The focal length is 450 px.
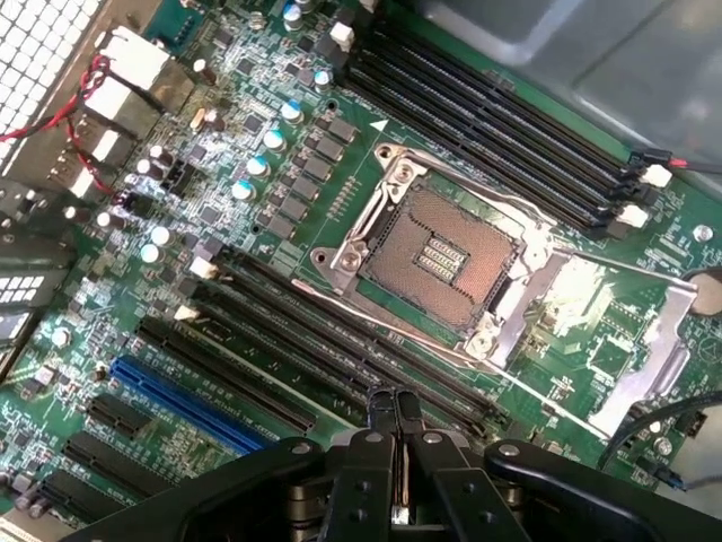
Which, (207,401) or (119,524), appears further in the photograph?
(207,401)

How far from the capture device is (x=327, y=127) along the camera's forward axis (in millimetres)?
202

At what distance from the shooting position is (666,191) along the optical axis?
0.20 metres

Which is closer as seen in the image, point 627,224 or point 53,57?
point 53,57

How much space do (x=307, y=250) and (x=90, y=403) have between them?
116mm

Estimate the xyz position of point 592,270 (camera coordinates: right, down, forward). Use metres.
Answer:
(0.107, -0.003, 0.204)

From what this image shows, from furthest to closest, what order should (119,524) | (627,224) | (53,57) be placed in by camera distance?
(627,224), (53,57), (119,524)

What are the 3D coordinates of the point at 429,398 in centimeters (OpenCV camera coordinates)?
(3.1, 5.5, 19.9)

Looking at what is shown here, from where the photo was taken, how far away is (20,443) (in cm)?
20.1

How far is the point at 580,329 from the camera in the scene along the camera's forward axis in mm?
204

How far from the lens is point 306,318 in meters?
0.20

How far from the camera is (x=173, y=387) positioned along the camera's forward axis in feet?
0.64

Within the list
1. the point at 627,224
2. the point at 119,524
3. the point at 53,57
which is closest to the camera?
the point at 119,524

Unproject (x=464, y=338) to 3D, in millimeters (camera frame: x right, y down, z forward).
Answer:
(47, 28, 201)

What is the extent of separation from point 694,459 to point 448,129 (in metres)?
0.19

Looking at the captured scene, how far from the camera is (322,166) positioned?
0.642ft

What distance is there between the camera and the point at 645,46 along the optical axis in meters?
0.15

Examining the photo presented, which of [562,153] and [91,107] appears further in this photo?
[562,153]

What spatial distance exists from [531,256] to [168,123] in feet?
0.58

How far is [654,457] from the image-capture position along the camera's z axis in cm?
20.4

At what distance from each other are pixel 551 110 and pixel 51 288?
0.790 ft

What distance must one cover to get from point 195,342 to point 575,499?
16.5cm

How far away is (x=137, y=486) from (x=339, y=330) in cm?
11.2
